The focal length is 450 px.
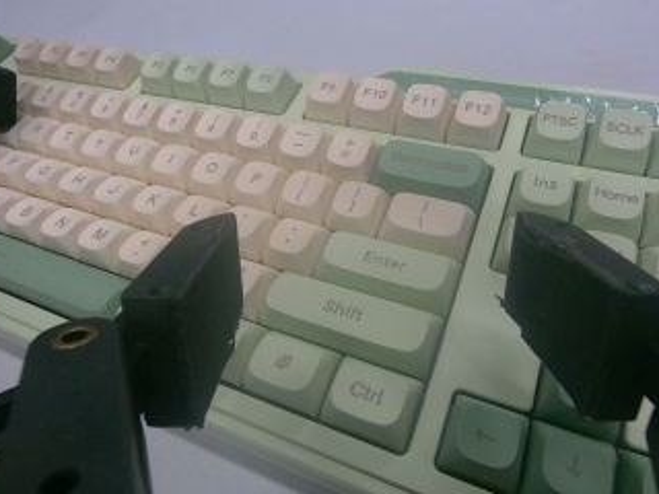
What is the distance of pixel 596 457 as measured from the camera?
94 mm

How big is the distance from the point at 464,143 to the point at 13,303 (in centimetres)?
16.3

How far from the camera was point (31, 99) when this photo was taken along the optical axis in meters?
0.209

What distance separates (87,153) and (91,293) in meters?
0.069

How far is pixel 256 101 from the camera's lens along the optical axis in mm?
183

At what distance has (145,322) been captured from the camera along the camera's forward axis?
6.9 cm

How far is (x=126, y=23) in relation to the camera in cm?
32.1

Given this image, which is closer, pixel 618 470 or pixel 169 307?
pixel 169 307

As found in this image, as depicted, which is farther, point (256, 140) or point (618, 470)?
point (256, 140)

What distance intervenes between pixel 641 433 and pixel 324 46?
24.1 cm

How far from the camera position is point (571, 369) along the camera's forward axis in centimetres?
7.5

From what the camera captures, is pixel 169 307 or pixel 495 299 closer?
pixel 169 307

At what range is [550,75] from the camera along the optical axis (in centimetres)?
21.7

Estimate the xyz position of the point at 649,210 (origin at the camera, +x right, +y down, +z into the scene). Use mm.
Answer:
(91, -10, 123)

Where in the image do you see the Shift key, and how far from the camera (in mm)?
(347, 309), 124 mm

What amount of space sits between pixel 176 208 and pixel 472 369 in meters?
0.109

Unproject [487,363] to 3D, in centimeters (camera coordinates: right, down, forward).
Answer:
(4.1, 3.0, 11.5)

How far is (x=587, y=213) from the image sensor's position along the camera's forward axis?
12.5 cm
